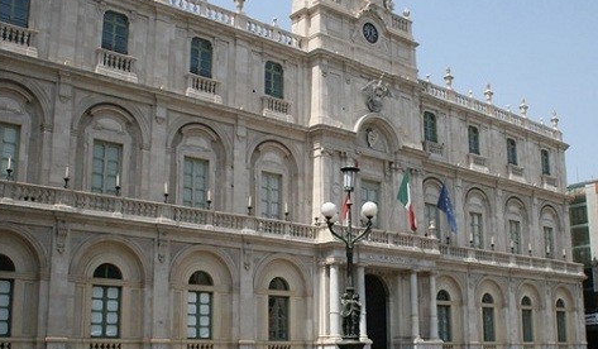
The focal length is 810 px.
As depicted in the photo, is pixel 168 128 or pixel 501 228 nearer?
pixel 168 128

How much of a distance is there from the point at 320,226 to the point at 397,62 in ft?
36.7

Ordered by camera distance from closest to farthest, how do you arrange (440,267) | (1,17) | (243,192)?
(1,17), (243,192), (440,267)

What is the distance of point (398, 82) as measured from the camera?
1696 inches

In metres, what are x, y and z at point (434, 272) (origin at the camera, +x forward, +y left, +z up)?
(41.80, -7.00, -5.07)

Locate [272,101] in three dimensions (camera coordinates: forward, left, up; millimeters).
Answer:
(37801, 1226, 3368)

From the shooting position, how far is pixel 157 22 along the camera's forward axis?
34.3 m

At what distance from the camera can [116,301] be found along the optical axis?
102 ft

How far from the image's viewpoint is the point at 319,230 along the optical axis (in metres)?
37.7

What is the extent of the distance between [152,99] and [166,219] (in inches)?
199

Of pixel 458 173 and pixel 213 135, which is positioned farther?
pixel 458 173

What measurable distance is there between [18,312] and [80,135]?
23.2ft

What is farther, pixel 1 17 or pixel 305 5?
pixel 305 5

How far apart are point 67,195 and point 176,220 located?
4.71 meters

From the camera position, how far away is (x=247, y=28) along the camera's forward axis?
3744cm

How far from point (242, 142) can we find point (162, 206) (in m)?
5.44

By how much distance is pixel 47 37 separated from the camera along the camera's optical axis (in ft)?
102

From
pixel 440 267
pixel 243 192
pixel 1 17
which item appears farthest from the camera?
pixel 440 267

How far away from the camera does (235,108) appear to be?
35.9 m

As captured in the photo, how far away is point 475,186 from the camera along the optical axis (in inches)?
1917

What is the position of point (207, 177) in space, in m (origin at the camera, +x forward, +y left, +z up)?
(35.05, 3.90, -0.14)

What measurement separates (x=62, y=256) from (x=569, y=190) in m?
49.8

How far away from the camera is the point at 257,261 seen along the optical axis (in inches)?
1392
